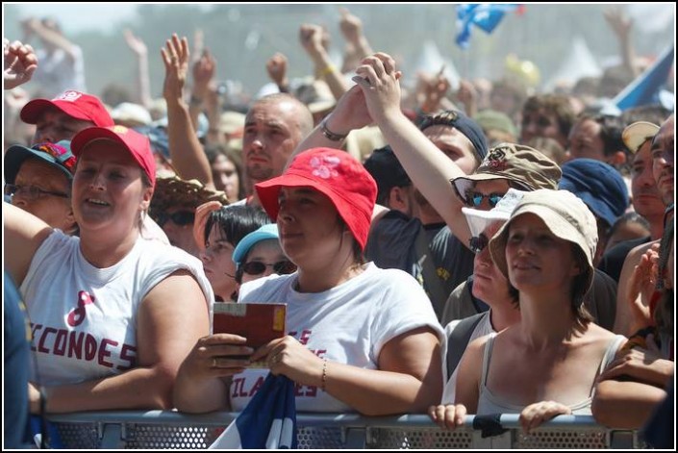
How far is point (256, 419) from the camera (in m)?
8.008
